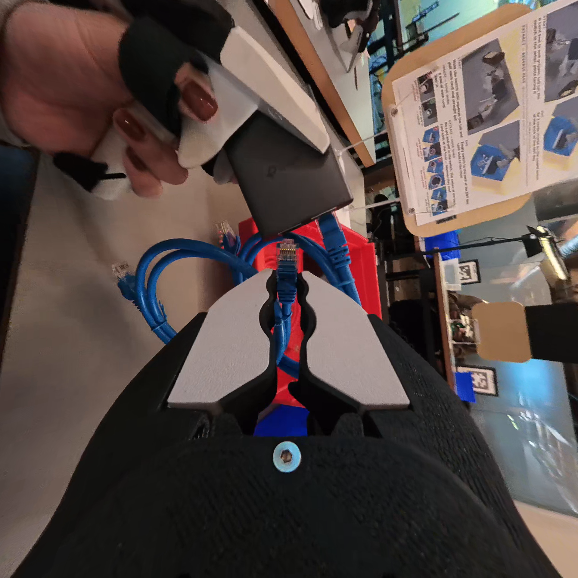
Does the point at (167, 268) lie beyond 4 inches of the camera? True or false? True
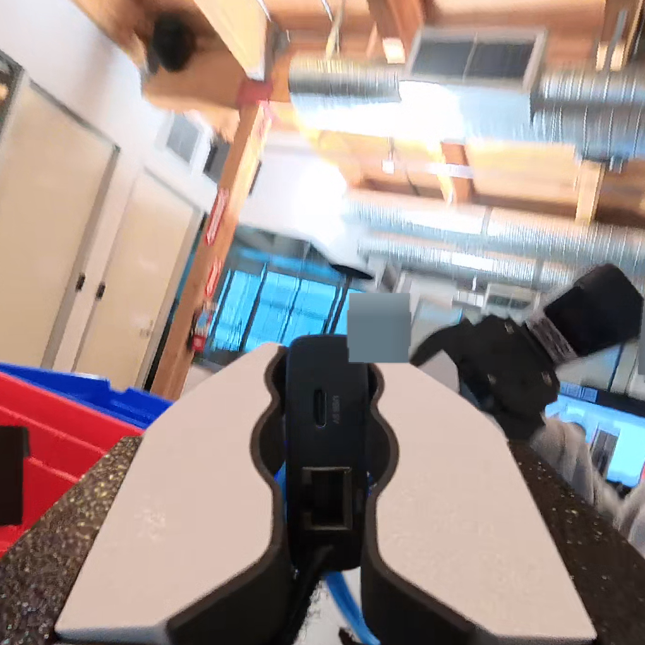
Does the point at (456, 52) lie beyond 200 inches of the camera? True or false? False
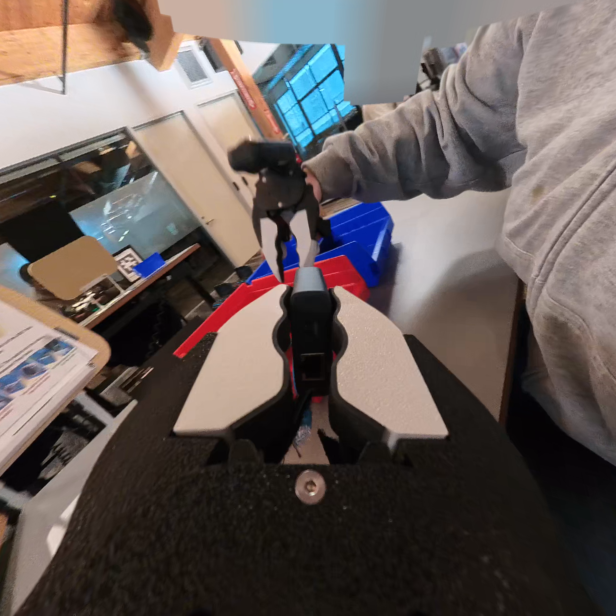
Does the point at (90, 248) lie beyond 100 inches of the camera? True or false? False
